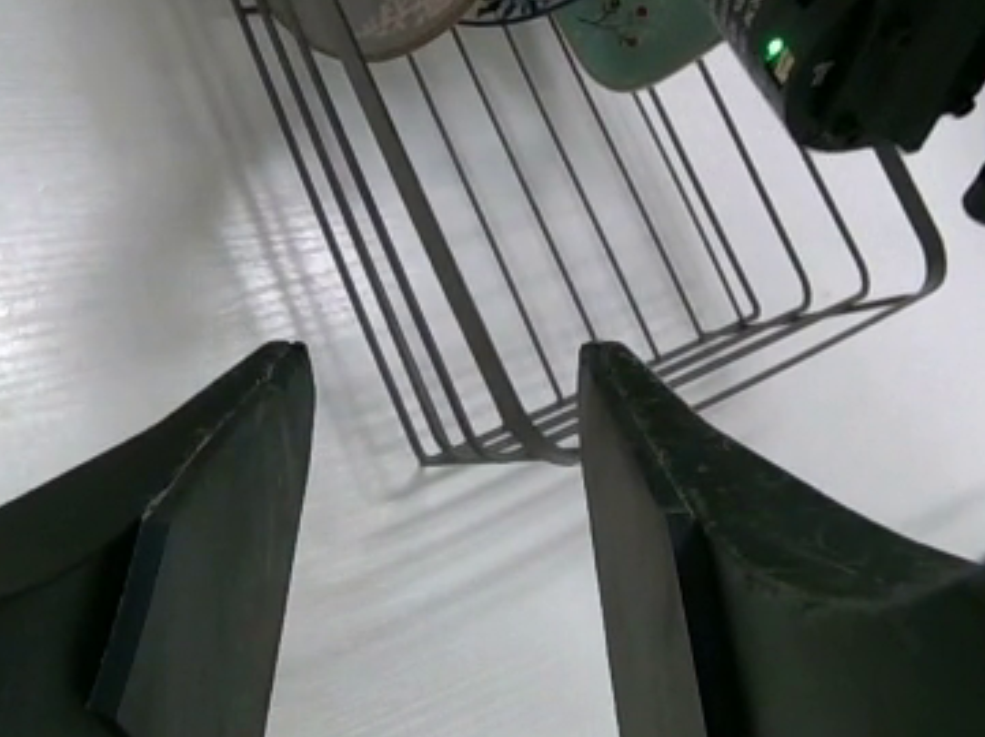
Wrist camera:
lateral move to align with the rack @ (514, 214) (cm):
2.1 right
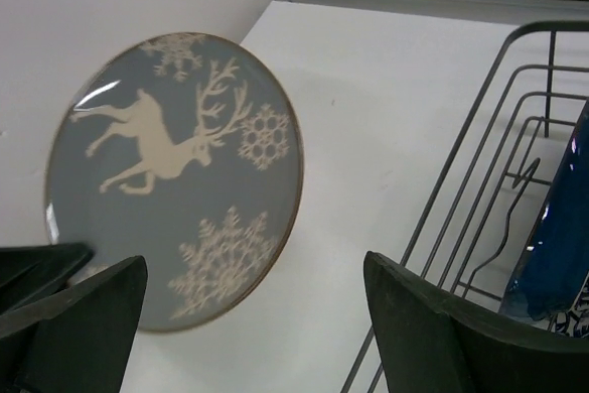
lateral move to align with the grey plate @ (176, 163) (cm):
5.3 left
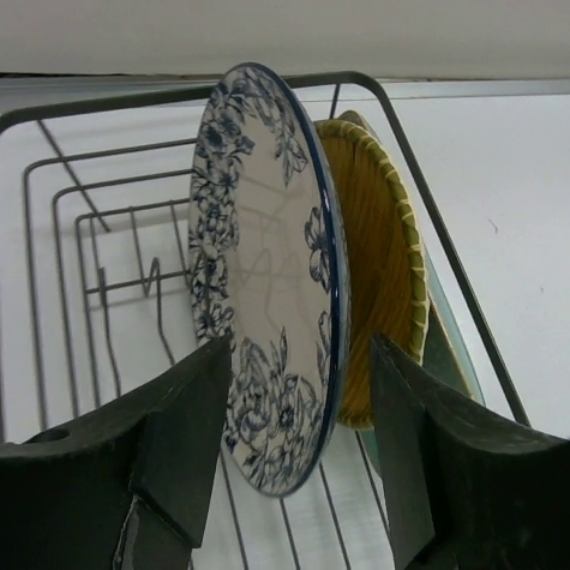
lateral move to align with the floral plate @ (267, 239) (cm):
2.0 left
